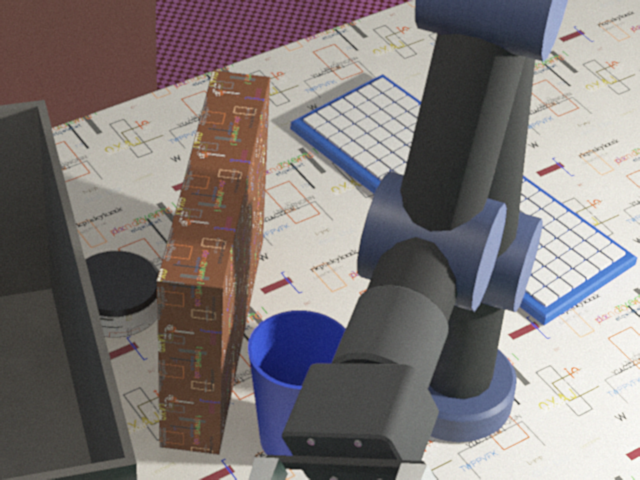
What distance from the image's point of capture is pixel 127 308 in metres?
1.54

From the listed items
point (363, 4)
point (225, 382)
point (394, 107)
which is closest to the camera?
point (225, 382)

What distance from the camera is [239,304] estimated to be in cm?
148.4

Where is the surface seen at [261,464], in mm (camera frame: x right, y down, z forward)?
(-38, 146, 1127)

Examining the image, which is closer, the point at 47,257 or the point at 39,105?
the point at 39,105

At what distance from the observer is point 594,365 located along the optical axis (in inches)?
61.64

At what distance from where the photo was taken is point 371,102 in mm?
1800

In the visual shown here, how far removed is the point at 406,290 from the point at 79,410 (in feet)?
1.43

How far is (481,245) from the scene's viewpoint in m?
1.18

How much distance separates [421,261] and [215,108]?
36.6 cm

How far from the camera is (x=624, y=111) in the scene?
72.25 inches

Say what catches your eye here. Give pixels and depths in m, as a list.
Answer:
- box (212, 263): 1.346 m

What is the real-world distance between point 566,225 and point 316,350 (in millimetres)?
343

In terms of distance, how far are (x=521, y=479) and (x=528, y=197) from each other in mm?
345

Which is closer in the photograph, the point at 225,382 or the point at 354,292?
the point at 225,382

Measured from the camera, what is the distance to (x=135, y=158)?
5.700ft

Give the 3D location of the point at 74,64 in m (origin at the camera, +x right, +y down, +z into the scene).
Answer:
(-0.409, -0.292, 2.882)

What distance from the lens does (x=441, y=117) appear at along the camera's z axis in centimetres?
114.8
